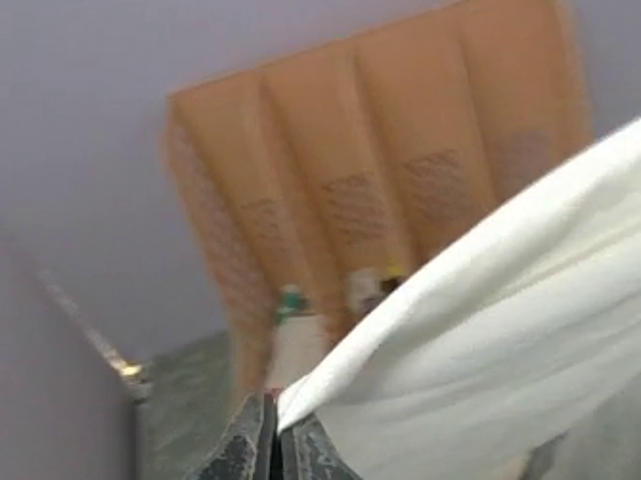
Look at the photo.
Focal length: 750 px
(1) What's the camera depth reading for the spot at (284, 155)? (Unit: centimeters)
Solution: Around 67.8 cm.
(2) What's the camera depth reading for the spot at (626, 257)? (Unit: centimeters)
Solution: Around 14.9 cm.
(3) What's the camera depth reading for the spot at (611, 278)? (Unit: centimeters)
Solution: Around 14.8 cm.
